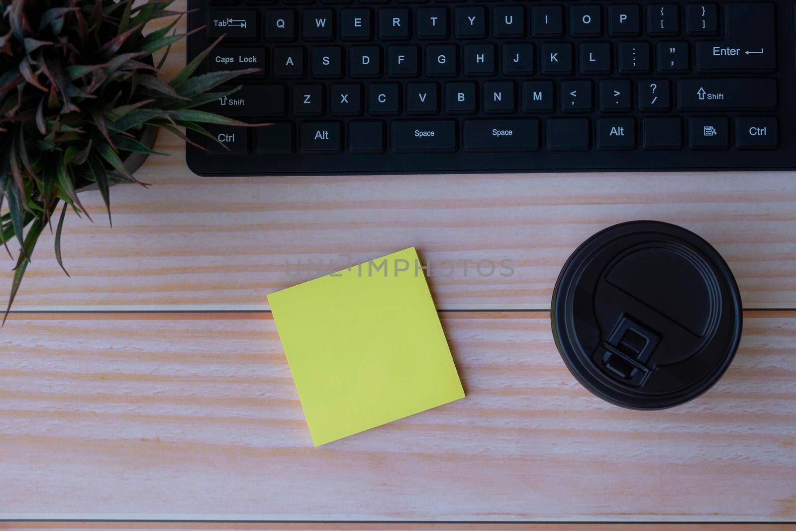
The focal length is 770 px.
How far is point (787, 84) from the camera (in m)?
0.377
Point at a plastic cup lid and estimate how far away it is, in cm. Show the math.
Pixel: (646, 315)
Edges: (559, 277), (734, 352)
Apparent size = sqrt((734 - 559)^2 + (352 - 277)^2) = 190 px
Real size: about 8.9 cm
Distance from the camera = focal length * real size / apparent size = 770 * 8.9 / 190 = 36.1 cm
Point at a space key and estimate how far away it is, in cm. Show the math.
Pixel: (424, 136)
Edges: (390, 136), (455, 135)
Apparent size = sqrt((455 - 390)^2 + (136 - 135)^2) = 65 px
Real size: about 3.2 cm
Distance from the camera = focal length * real size / apparent size = 770 * 3.2 / 65 = 37.9 cm
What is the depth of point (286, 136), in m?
0.380
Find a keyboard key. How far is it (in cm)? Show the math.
Pixel: (727, 93)
Edges: (677, 94), (776, 93)
Apparent size = sqrt((776 - 677)^2 + (94 - 93)^2) = 99 px
Real size: about 4.8 cm
Distance from the camera = focal length * real size / apparent size = 770 * 4.8 / 99 = 37.3 cm
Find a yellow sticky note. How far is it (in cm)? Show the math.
Pixel: (365, 346)
Edges: (338, 272), (391, 420)
Apparent size = sqrt((391 - 338)^2 + (420 - 272)^2) = 157 px
Real size: about 7.9 cm
Distance from the camera = focal length * real size / apparent size = 770 * 7.9 / 157 = 38.7 cm
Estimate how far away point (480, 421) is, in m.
0.386
